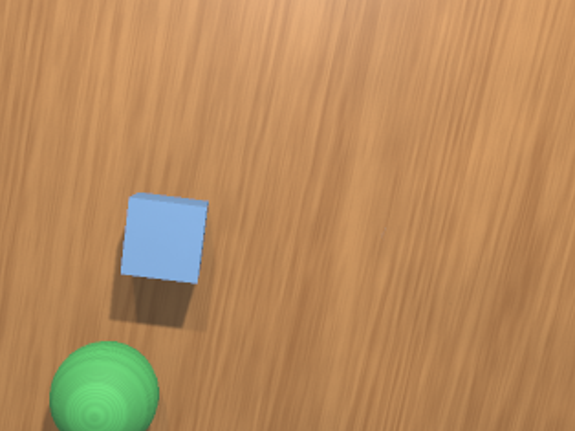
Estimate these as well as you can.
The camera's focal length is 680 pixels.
- Tell me how much more distant the spot at pixel (x=54, y=345) is than the ball at (x=103, y=397).
- 3.8 cm.
- Tell me how far into the scene the spot at pixel (x=174, y=154) sits, measured from the camera.
- 28.1 cm.
- Estimate depth: the cube at (x=163, y=237).
- 25.5 cm.
